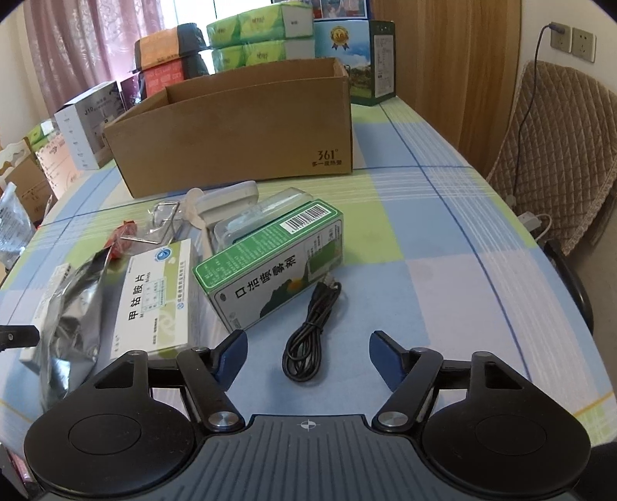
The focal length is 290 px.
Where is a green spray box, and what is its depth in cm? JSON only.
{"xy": [268, 266], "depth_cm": 19.4}
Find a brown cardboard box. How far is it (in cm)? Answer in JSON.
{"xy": [270, 120], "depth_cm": 30.2}
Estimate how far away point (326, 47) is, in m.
0.503
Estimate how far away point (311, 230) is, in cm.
20.4
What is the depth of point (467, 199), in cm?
30.9
